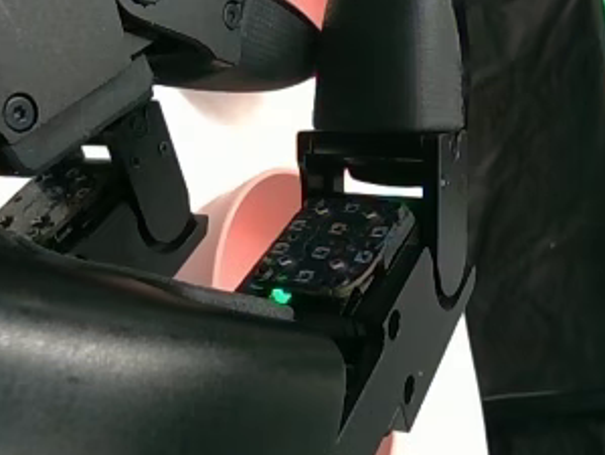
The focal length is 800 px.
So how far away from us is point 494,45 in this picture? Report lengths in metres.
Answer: Maybe 1.080 metres.
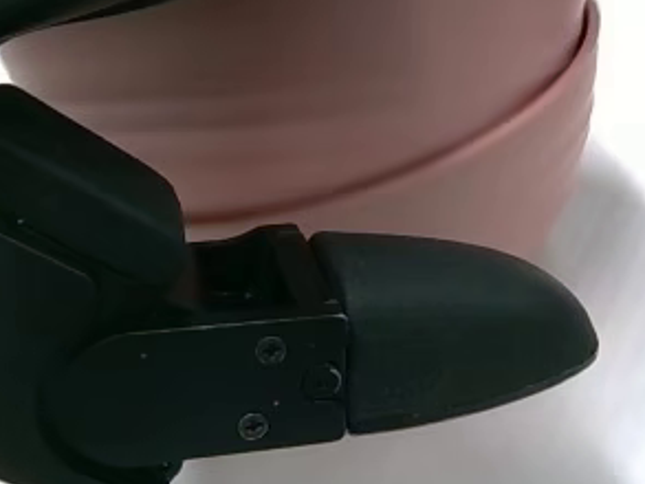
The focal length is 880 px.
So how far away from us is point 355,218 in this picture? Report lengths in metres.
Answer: Maybe 0.134 metres.
